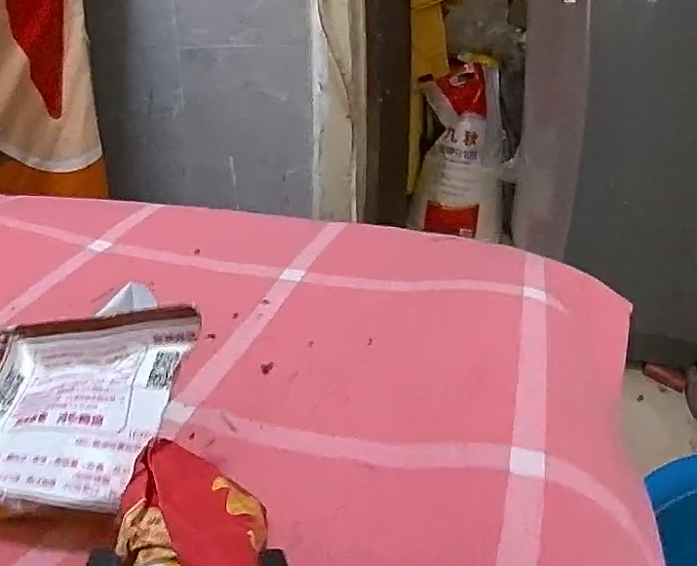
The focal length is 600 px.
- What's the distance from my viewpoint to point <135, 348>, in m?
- 0.132 m
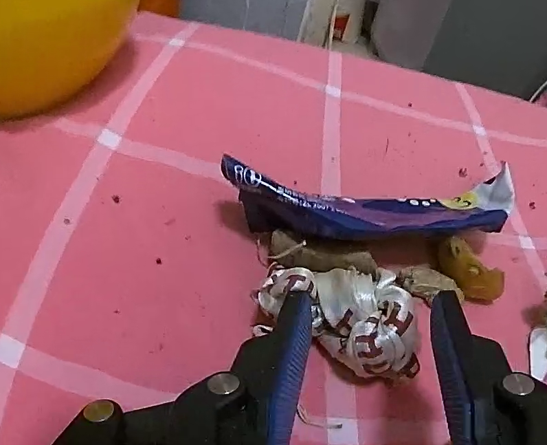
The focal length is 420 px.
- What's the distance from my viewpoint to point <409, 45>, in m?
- 1.122 m
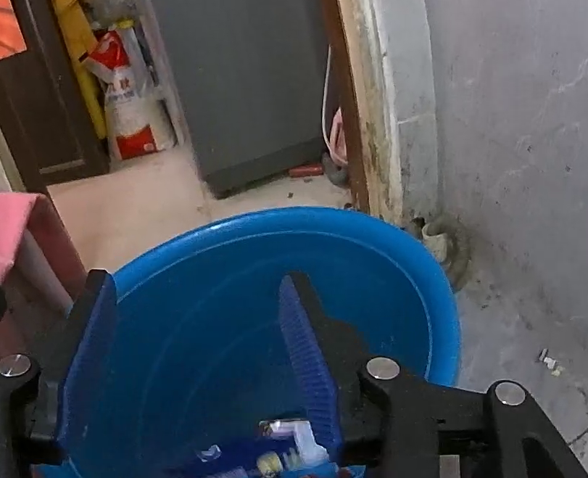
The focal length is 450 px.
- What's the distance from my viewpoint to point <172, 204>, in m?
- 1.251 m
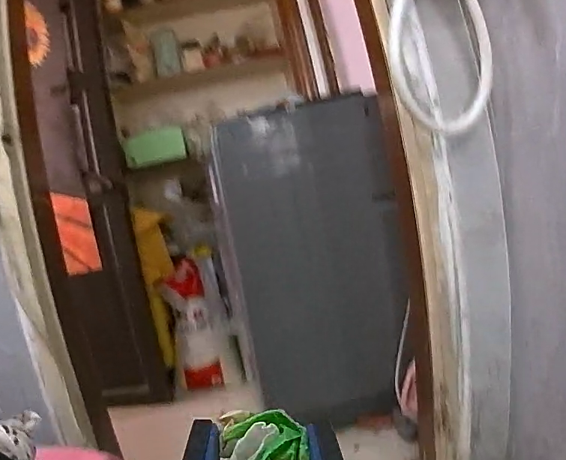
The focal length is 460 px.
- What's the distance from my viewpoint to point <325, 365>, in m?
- 1.130 m
